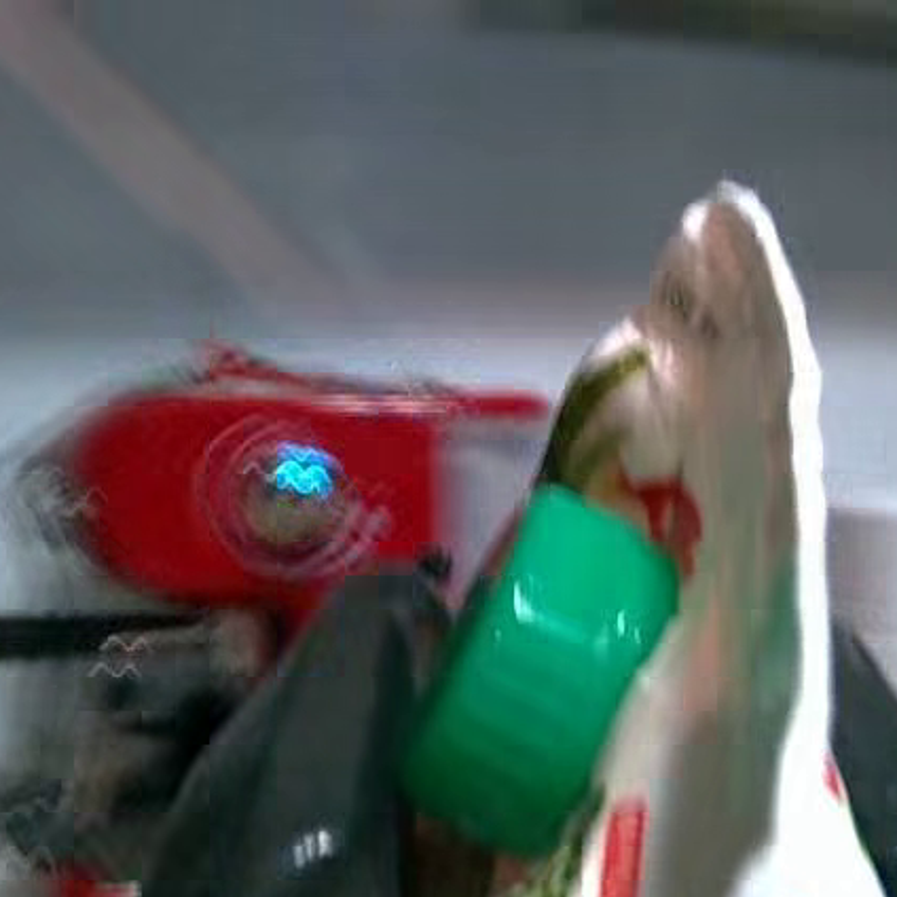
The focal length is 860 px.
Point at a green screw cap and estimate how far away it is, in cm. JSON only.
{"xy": [548, 646], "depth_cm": 6.3}
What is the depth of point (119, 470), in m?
0.381
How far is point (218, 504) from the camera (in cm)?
37.9
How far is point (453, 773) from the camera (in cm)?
6.5
